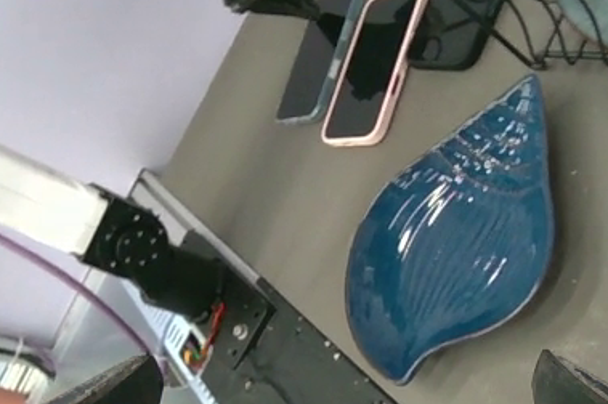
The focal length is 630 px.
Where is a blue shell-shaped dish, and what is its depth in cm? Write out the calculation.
Position in the image: (449, 254)
Edge pixels: (350, 327), (548, 173)
Size in the image = √((548 − 350)² + (327 − 173)²) = 251 px
Real size ≈ 16.8 cm
Depth = focal length × real size ÷ size in the image = 630 × 16.8 ÷ 251 = 42.2 cm
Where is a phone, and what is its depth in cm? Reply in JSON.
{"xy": [374, 68], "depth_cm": 55.5}
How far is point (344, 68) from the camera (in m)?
0.59
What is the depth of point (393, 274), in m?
0.44
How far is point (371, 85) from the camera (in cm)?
55.1
